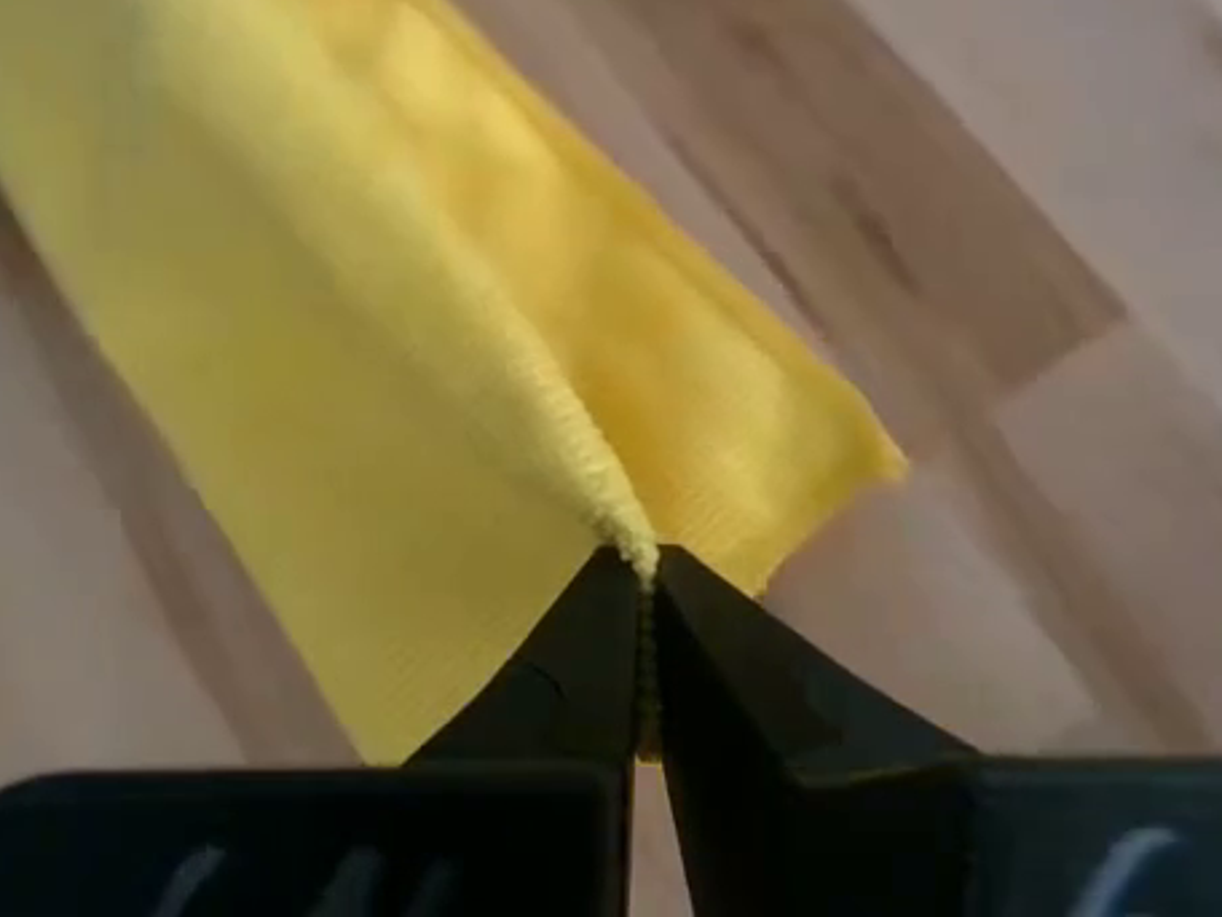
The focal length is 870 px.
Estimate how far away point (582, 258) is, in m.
0.17
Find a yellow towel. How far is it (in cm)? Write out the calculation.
Location: (277, 156)
Endpoints: (131, 387), (554, 112)
Apparent size = √((554 - 131)² + (387 - 112)²) = 505 px
Actual size ≈ 10.9 cm
Distance from the camera = focal length · actual size / apparent size = 870 · 10.9 / 505 = 18.8 cm
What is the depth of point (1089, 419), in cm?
14.6
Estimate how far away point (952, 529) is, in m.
0.15
